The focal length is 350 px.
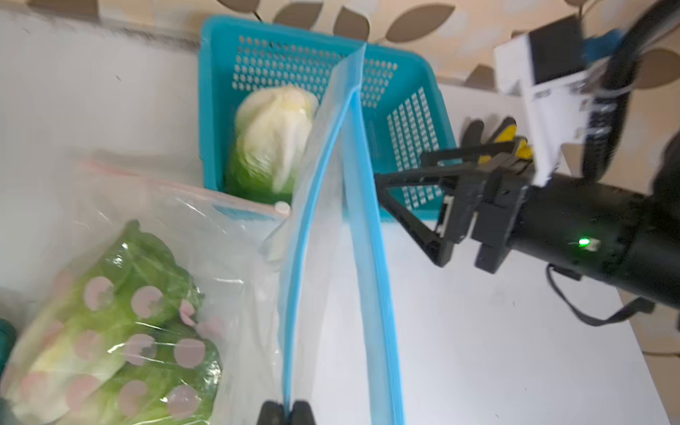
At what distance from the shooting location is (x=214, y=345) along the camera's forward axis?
0.303m

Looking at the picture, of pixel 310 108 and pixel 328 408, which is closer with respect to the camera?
pixel 310 108

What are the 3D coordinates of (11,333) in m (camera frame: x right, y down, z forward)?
(-0.320, 0.111, 0.289)

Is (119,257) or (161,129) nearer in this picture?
(119,257)

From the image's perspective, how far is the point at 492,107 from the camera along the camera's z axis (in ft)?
2.590

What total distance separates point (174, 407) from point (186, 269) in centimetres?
11.4

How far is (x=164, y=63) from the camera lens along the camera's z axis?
1.629ft

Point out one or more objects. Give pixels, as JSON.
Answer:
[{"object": "dotted bag", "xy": [167, 204]}]

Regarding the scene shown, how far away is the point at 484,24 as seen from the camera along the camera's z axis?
2.248 ft

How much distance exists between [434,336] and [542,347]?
200mm

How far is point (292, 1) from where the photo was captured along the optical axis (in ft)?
1.808

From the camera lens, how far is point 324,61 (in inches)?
20.67

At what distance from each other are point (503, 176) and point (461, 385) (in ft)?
1.234

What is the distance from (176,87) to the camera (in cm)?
49.1

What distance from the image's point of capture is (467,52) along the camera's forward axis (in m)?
0.739

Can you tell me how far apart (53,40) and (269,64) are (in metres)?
0.302

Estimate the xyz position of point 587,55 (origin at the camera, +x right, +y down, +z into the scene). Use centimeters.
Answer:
(14.3, -8.6, 23.4)

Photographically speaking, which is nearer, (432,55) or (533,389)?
(533,389)
